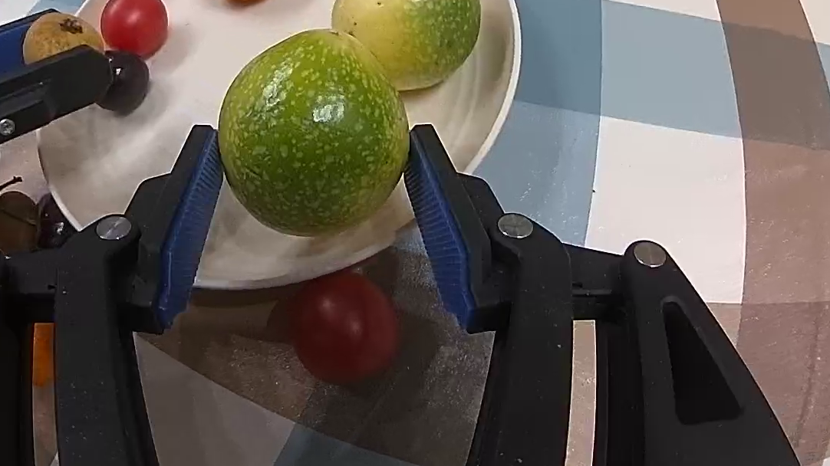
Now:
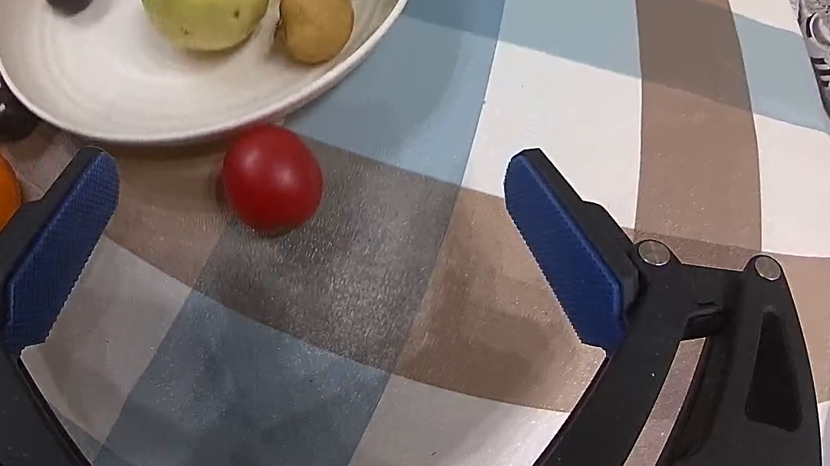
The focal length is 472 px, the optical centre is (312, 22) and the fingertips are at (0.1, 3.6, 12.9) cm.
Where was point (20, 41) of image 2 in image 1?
[69, 151]
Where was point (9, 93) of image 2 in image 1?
[62, 215]
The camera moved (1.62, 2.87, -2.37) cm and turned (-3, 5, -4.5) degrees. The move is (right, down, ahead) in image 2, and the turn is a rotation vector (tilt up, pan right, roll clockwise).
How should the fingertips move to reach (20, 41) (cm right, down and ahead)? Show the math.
In image 1: (69, 151)
Lens distortion: too large to triangulate
Depth ≈ 19.5 cm
Right of the camera ≈ -14.0 cm
Down from the camera ≈ 0.9 cm
From the fingertips = (right, down, depth) − fingertips = (-14.0, 0.9, 19.5) − (0.1, 3.6, 12.9) = (-14.1, -2.7, 6.6) cm
Would the fingertips close on that exact spot? no
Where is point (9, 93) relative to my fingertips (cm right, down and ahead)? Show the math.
In image 1: (62, 215)
Lens distortion: too large to triangulate
Depth ≈ 17.2 cm
Right of the camera ≈ -13.1 cm
Down from the camera ≈ 3.1 cm
From the fingertips = (right, down, depth) − fingertips = (-13.1, 3.1, 17.2) − (0.1, 3.6, 12.9) = (-13.2, -0.5, 4.3) cm
Would the fingertips close on that exact spot? no
